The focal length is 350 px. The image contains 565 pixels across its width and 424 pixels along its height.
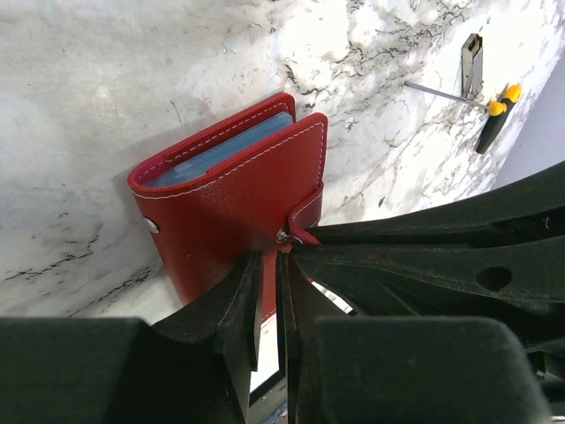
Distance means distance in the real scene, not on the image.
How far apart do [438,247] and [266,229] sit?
6.6cm

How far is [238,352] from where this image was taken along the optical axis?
86 mm

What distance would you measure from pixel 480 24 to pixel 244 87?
21.9 centimetres

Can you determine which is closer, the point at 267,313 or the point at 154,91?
the point at 154,91

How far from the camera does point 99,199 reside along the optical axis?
0.11 m

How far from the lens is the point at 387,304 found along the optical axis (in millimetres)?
143

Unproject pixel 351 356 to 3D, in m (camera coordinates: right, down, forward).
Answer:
(0.006, 0.013, 0.032)

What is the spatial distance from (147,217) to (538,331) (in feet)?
0.42

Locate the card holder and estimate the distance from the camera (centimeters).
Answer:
[229, 203], 12.1 centimeters

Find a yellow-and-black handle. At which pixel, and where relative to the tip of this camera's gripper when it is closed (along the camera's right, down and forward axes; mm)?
(495, 119), offset (239, -125, 229)

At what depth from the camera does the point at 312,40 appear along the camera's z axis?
0.14 meters

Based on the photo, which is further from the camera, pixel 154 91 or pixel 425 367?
pixel 154 91

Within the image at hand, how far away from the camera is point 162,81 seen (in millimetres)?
103

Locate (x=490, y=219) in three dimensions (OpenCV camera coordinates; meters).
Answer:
(0.069, 0.001, 0.116)

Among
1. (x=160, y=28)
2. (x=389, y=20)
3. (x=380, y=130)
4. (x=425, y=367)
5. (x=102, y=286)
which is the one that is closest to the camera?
(x=425, y=367)

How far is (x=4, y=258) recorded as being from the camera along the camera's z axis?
0.10 metres

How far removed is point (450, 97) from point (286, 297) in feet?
0.81

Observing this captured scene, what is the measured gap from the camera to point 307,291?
97 millimetres

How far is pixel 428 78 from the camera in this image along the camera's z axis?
0.749ft
